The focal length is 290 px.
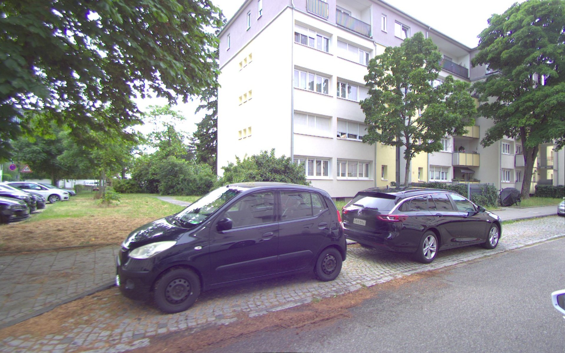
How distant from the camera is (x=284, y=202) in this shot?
5364 mm

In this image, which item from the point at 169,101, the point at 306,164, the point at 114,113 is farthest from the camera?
the point at 306,164

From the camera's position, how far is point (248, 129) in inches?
895

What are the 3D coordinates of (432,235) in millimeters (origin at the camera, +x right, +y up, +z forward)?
(3179, -1168, 6230)

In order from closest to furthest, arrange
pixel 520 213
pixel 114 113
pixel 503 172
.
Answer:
pixel 114 113, pixel 520 213, pixel 503 172

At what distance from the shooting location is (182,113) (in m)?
39.7

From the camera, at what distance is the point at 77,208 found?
12.6 m

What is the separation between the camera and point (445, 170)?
28.8 m

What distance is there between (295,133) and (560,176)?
32784mm

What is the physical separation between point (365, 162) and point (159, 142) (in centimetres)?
2610

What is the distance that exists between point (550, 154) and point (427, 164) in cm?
1810

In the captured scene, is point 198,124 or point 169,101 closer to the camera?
point 169,101

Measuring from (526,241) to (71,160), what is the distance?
97.8ft

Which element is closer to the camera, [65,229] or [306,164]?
[65,229]

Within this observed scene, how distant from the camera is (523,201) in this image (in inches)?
805

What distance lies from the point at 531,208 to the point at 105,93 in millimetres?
21195

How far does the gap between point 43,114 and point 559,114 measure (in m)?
30.4

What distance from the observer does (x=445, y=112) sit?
16173mm

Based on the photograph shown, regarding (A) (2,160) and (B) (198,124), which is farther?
(B) (198,124)

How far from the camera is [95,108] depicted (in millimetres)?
9756

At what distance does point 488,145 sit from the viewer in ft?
95.5

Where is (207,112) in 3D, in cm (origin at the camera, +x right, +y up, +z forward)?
(-1179, 972, 4450)

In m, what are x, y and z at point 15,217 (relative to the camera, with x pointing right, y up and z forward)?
(-8.51, -1.17, 9.17)
